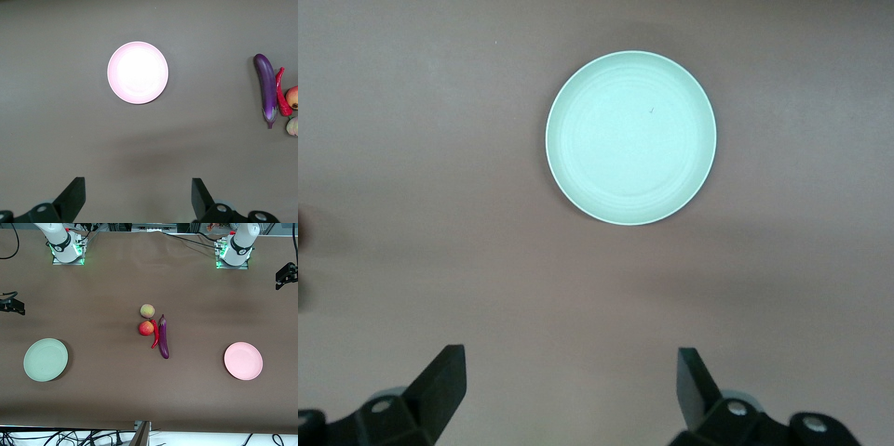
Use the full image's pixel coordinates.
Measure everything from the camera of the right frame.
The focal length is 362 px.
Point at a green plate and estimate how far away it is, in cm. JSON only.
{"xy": [631, 137], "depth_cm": 49.2}
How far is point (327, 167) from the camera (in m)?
0.512
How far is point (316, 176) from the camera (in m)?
0.514
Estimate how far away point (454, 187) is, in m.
0.517
